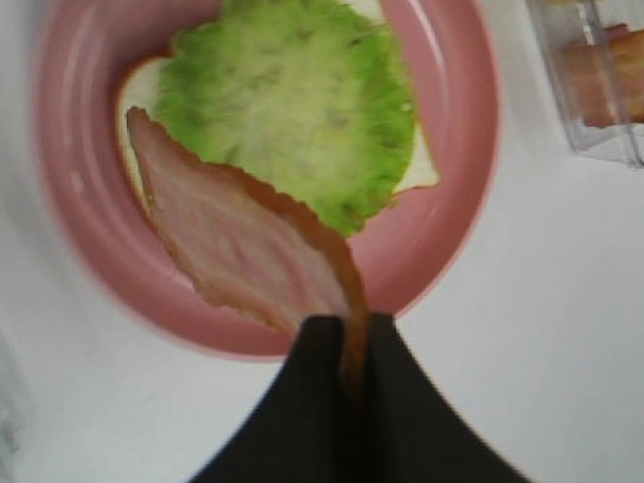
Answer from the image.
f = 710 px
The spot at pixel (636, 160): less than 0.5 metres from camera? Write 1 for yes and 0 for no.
1
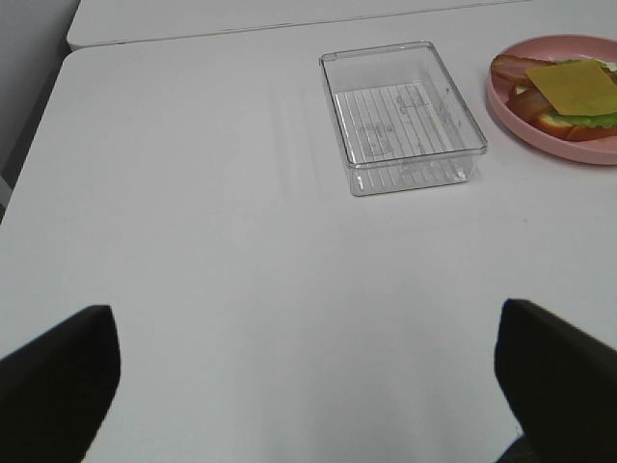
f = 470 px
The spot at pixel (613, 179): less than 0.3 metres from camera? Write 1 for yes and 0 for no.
0
